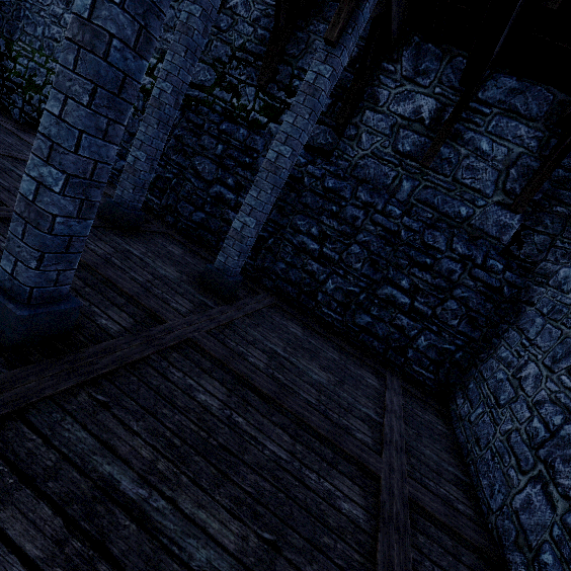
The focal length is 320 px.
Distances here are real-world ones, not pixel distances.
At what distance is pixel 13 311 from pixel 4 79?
12.2 m

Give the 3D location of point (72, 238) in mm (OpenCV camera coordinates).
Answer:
(-1658, -361, 2550)

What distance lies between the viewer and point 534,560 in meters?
2.83

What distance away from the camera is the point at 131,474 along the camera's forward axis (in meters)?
2.13

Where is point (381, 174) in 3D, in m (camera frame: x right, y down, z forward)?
(2.05, -2.36, 7.01)

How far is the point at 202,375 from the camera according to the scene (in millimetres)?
3464

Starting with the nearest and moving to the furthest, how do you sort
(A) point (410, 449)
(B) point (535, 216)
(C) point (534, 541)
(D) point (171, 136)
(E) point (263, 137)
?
(C) point (534, 541) < (A) point (410, 449) < (B) point (535, 216) < (E) point (263, 137) < (D) point (171, 136)

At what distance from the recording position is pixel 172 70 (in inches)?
220

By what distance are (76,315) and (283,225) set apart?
503 cm

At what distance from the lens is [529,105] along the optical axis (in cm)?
609

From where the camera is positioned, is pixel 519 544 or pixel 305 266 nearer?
pixel 519 544

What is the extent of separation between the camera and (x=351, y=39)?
477cm

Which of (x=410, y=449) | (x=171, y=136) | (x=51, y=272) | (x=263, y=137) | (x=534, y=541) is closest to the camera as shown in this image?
(x=51, y=272)

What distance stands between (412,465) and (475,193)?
208 inches

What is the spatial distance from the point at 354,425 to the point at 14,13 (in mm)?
14405

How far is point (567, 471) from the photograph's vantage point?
10.1ft

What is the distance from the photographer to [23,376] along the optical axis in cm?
236

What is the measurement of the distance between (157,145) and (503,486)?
7299 mm

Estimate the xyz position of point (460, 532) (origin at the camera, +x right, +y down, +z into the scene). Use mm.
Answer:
(1764, 2495, 3169)

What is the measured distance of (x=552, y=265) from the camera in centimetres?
584

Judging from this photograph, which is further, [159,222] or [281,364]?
[159,222]

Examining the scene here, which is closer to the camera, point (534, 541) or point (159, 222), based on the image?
point (534, 541)

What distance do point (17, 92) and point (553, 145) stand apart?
14.1 m
